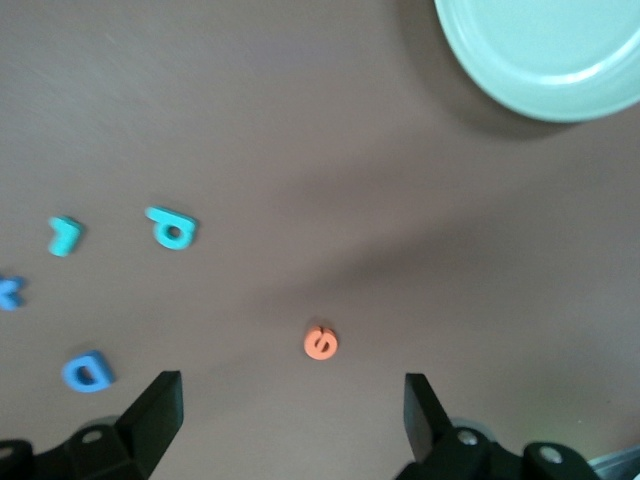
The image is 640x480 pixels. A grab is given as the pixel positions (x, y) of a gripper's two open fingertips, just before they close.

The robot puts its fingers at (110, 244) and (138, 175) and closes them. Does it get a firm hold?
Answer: No

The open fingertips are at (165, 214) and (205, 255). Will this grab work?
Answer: No

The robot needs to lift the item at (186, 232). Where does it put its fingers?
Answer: [[161, 258], [180, 197]]

